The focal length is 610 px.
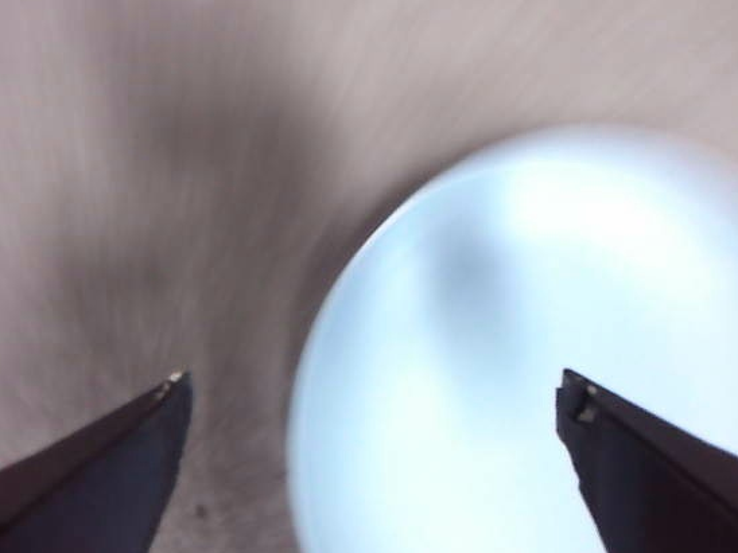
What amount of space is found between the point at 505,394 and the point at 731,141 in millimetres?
146

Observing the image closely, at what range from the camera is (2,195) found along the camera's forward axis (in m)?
0.216

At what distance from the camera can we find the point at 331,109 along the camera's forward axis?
23.7cm

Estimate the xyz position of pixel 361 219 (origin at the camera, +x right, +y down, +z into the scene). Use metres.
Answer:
(-0.003, -0.021, 0.230)

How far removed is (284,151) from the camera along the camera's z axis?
23.2 centimetres

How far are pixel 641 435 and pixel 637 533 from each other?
17 mm

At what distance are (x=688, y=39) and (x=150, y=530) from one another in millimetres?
273

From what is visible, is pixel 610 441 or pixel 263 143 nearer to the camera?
pixel 610 441

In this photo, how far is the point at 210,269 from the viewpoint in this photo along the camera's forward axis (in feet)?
0.724

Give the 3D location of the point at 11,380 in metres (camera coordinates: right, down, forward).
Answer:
(-0.119, 0.035, 0.207)

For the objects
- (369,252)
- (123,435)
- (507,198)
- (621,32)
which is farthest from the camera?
(621,32)

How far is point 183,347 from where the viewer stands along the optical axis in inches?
8.45

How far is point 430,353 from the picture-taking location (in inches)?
8.64

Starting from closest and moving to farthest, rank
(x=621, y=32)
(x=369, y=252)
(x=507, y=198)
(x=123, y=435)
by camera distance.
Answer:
(x=123, y=435) → (x=369, y=252) → (x=507, y=198) → (x=621, y=32)

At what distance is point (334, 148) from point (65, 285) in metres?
0.108

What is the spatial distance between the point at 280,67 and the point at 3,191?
0.357ft

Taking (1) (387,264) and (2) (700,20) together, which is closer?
(1) (387,264)

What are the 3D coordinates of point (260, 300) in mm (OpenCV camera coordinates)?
(-39, 9, 221)

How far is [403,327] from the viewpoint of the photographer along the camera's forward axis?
0.219 m

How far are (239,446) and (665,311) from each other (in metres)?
0.164

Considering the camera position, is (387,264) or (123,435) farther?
(387,264)

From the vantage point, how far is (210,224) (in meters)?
0.223

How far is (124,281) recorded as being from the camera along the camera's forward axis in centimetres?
21.6
